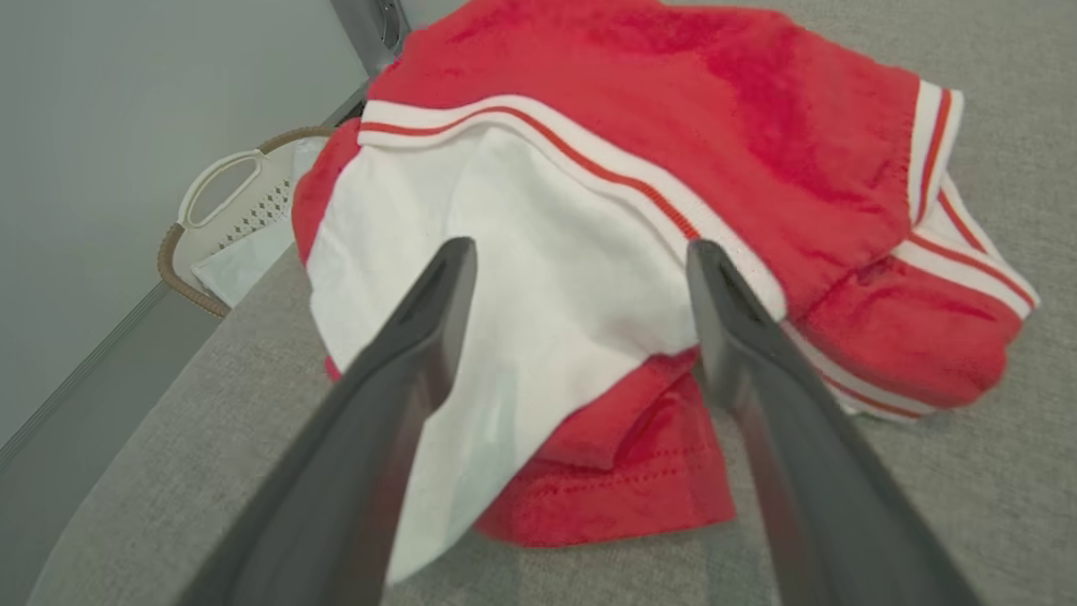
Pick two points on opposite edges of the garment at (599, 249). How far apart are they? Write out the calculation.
Actual size ≈ 20.1 cm
Opposite edges: (317, 329), (951, 150)
Apparent size = √((951 − 317)² + (329 − 150)²) = 659 px
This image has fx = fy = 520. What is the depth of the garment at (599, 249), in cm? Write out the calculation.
Depth = focal length × actual size ÷ apparent size = 520 × 20.1 ÷ 659 = 15.9 cm
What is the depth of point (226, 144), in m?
0.60
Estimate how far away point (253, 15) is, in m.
0.60
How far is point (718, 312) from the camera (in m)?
0.09
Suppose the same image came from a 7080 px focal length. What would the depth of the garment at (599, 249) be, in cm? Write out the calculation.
Depth = focal length × actual size ÷ apparent size = 7080 × 20.1 ÷ 659 = 215.9 cm
